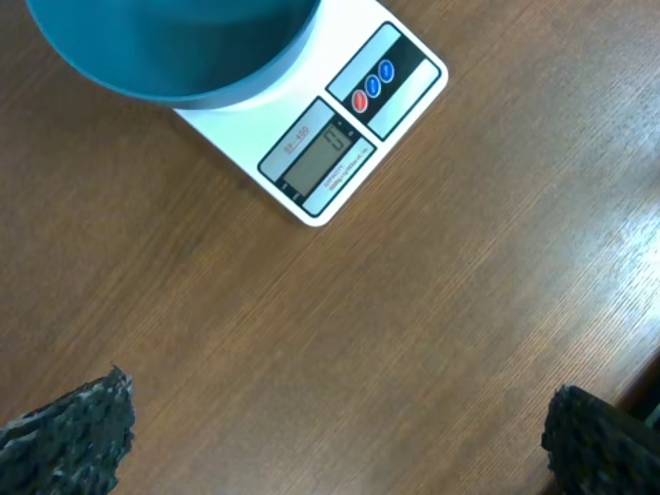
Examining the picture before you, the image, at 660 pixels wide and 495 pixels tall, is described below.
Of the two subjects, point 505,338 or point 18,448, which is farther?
point 505,338

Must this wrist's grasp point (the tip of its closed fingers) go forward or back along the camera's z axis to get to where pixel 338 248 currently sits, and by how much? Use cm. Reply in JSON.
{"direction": "forward", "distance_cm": 23.6}

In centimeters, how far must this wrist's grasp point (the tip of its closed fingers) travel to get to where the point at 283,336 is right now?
23.9

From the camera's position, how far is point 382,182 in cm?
33.2

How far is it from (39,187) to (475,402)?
0.362 meters

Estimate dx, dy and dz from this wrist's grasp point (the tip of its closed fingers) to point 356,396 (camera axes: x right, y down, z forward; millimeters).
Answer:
(17, 75, 230)

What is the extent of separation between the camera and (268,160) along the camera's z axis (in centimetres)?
31.4

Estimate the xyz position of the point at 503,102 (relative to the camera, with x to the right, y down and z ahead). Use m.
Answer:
(0.132, -0.110, 0.332)

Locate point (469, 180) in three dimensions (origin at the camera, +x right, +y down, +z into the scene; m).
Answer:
(0.105, -0.050, 0.330)

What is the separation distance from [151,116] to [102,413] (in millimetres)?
301

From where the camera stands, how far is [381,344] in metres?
0.326

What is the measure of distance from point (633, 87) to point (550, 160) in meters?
0.087

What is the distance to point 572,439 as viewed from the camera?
8.8 cm

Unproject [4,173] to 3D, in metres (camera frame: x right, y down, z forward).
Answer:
(-0.245, -0.055, 0.344)

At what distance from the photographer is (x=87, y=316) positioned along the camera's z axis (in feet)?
1.101

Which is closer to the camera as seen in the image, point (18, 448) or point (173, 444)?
point (18, 448)

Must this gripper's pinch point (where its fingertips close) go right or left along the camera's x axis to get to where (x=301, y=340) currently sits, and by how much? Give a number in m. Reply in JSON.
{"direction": "left", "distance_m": 0.023}

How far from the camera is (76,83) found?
1.132 feet

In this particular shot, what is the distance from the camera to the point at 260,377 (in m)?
0.328

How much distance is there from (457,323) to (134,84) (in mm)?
270

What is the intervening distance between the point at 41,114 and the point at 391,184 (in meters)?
0.270

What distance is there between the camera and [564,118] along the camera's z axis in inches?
12.98

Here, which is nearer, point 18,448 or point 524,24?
point 18,448

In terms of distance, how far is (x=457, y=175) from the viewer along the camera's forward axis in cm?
33.1

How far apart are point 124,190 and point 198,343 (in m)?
0.127
